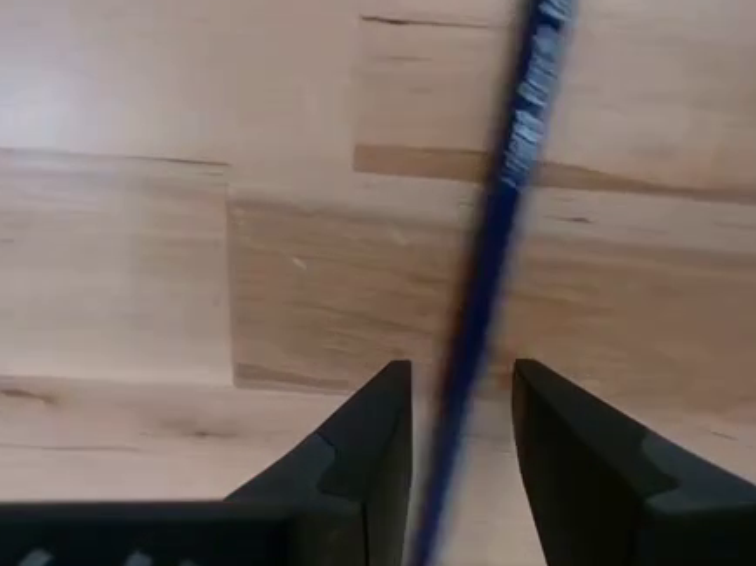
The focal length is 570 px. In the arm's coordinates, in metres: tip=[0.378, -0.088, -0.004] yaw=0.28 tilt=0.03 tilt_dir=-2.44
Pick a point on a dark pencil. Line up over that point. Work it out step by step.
Dark pencil: at (500, 253)
Spot straight below the gripper: (468, 370)
Offset right in the picture ≈ 0.005 m
Offset up in the picture ≈ 0.025 m
Picture right, in the arm's axes = (cos(yaw), sin(yaw)) = (cos(0.28), sin(0.28)) = (0.961, 0.276)
Picture up, in the arm's axes = (-sin(yaw), cos(yaw)) = (-0.276, 0.961)
Move = offset right × picture right + offset up × picture up = 0.005 × (0.961, 0.276) + 0.025 × (-0.276, 0.961) = (-0.002, 0.025) m
Goal = tip + move = (0.378, -0.088) + (-0.002, 0.025) = (0.376, -0.063) m
Length of the move = √((-0.002)² + 0.025²) = 0.025 m
Already lined up (within 0.02 m)? 0.025 ≥ 0.02, so no
